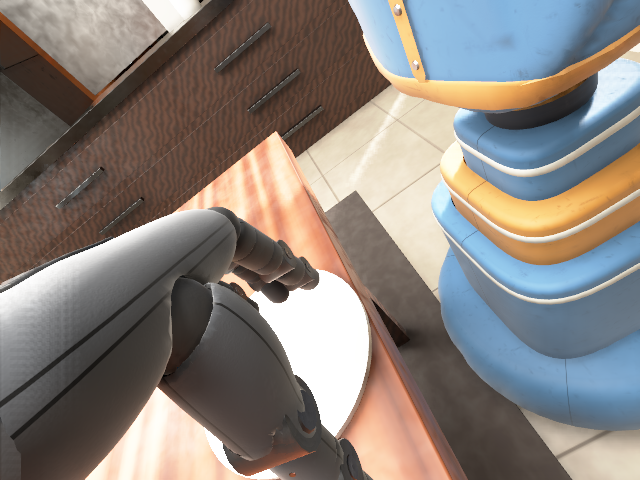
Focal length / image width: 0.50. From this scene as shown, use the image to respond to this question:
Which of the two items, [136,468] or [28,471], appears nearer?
[28,471]

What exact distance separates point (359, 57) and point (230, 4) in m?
0.730

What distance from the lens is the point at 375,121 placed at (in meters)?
1.894

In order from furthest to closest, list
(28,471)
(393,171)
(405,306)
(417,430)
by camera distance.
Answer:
(393,171), (405,306), (417,430), (28,471)

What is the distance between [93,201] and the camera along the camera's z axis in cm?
196.7

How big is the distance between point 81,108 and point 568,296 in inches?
100.50

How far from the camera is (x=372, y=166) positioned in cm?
165.8

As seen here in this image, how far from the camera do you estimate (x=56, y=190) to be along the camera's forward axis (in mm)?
1875

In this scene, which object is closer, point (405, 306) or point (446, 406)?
point (446, 406)

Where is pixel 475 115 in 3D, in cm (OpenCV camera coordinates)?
(23.0, -18.4, 48.8)

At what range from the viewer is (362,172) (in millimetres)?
1675

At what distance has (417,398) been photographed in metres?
0.240

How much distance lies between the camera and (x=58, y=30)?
1.811m

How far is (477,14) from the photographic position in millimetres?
233

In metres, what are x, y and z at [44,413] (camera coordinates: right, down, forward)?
(-0.041, 0.026, 0.049)

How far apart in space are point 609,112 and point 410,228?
0.919 meters

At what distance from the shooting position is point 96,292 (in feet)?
0.208

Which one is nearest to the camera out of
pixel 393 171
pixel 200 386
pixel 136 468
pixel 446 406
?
pixel 200 386

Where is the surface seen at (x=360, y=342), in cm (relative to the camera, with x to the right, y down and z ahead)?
(3.1, 8.0, 25.6)

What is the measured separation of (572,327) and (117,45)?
8.064ft

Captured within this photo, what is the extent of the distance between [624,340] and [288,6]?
1864mm

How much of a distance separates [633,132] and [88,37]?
2449mm

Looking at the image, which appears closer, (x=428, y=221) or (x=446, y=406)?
(x=446, y=406)
